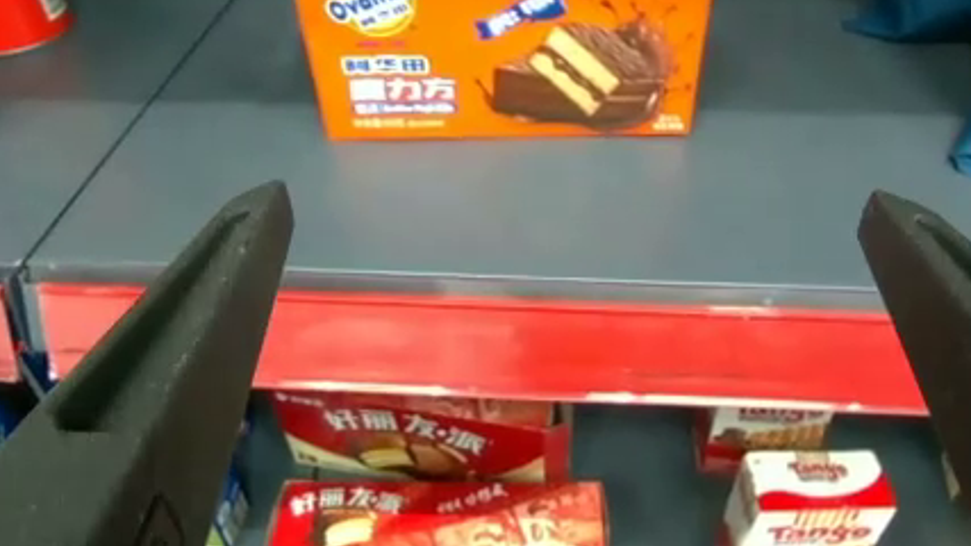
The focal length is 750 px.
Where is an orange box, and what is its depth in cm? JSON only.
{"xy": [503, 14], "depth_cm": 33.6}
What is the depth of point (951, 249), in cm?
10.6
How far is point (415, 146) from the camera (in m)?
0.364
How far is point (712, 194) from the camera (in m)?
0.335
